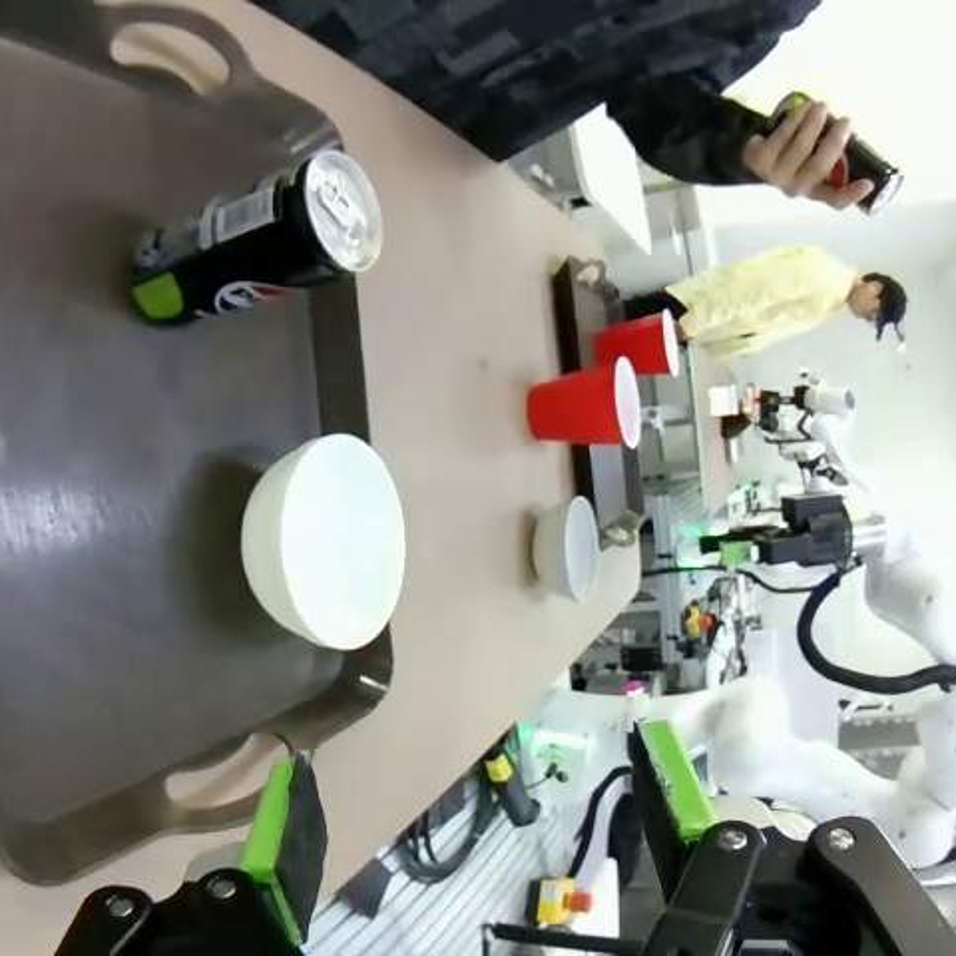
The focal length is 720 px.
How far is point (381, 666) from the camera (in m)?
0.460
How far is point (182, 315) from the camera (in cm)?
32.9
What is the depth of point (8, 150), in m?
0.258
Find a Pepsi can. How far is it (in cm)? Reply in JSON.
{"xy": [261, 224], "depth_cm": 27.5}
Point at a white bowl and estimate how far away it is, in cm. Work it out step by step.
Location: (327, 540)
Edges: (323, 437), (323, 646)
Size in pixels = 646 - 437 = 209 px
Physical size ≈ 10.7 cm
Distance = focal length · physical size / size in pixels = 720 · 10.7 / 209 = 36.9 cm
